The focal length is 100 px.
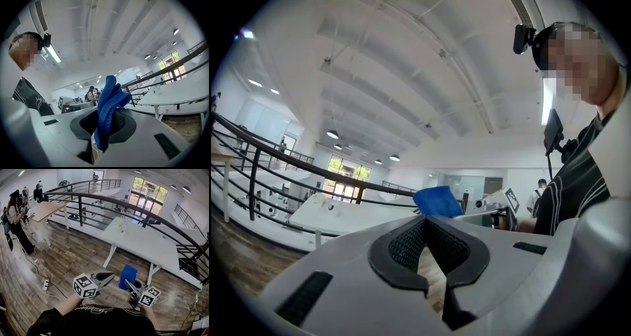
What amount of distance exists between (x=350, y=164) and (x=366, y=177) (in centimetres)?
140.9

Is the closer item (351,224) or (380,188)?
(351,224)

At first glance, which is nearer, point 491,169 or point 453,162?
point 491,169

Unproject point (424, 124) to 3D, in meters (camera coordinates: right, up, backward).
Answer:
(0.016, 1.939, -4.150)

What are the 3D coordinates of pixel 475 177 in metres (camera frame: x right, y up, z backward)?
(2.756, -0.496, -5.033)

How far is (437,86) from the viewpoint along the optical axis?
90.44 inches

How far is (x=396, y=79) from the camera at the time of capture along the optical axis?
228.1cm

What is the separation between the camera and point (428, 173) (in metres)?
5.616

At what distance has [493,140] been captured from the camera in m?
3.093

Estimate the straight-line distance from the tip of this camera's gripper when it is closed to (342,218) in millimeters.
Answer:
815

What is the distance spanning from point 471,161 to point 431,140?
2493 mm

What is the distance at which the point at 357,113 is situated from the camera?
367.6 cm

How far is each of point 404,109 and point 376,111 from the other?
131.5 centimetres

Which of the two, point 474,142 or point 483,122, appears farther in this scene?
point 474,142

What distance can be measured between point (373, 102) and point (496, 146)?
4889 millimetres

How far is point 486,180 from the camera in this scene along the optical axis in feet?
15.167

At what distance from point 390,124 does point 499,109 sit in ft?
14.920

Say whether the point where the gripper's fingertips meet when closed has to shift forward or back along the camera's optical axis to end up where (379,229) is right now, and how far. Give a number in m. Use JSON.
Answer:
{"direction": "back", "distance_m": 0.039}

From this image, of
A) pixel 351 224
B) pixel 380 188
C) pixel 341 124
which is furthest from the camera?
pixel 341 124

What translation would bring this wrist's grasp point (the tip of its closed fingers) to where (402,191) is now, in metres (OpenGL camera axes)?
(-0.349, -0.326, -1.440)

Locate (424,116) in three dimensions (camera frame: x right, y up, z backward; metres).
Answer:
(0.015, 2.107, -3.754)

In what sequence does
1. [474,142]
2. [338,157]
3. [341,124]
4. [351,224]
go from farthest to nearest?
[338,157]
[341,124]
[474,142]
[351,224]

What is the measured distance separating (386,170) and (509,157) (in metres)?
6.760

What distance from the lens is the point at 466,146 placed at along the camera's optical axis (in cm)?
377.4

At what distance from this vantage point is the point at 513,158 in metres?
2.518

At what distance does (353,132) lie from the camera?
4.950 m

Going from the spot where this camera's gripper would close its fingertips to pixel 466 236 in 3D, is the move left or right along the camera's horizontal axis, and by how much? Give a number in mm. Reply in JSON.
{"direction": "right", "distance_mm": 24}
